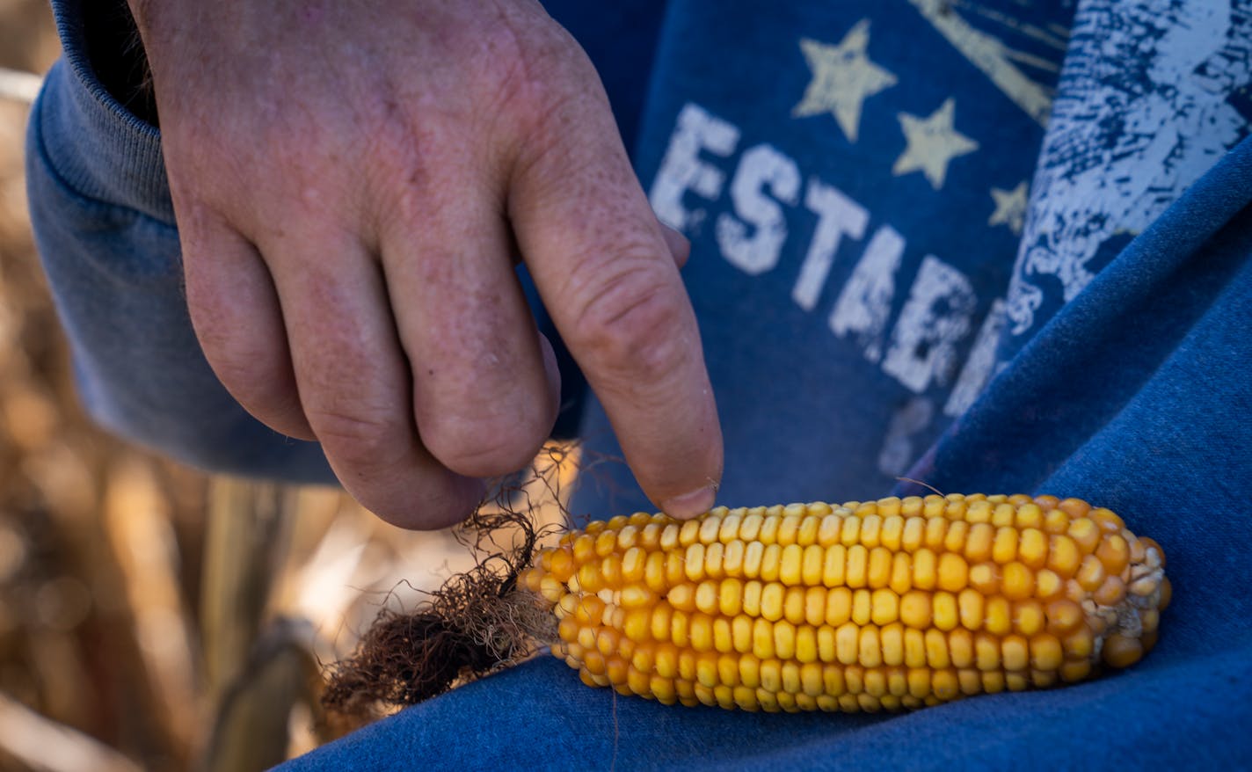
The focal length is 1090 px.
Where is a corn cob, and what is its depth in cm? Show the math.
Location: (850, 600)
Edges: (530, 589), (1166, 589)
Size in the image = 1166 - 530 = 636 px
Physical size: about 12.5 cm
Depth = focal length * physical size / size in the image = 1090 * 12.5 / 636 = 21.4 cm
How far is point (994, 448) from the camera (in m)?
0.26
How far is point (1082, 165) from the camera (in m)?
0.27
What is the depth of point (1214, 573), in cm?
19.9
